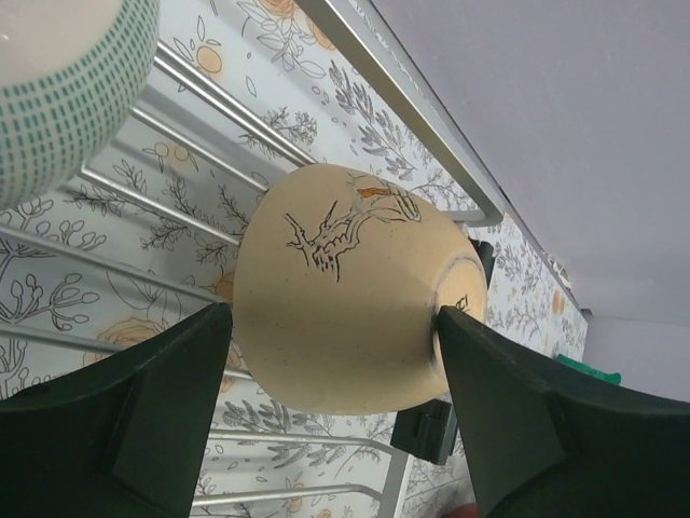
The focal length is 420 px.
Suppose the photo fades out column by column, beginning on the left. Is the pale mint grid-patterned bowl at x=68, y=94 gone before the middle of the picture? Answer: yes
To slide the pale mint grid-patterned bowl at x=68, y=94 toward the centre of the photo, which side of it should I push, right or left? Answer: left
